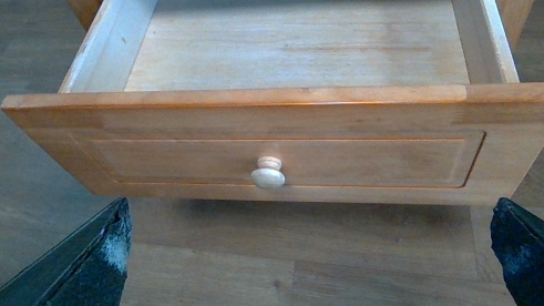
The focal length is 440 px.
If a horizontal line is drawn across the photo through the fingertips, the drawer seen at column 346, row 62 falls above it.
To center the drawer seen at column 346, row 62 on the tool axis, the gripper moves 2.6 inches right and 4.1 inches down.
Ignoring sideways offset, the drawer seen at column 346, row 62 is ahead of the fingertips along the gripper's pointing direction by 12.3 inches.
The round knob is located 8.6 inches from the end effector's fingertips.
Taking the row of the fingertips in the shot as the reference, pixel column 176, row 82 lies above it.
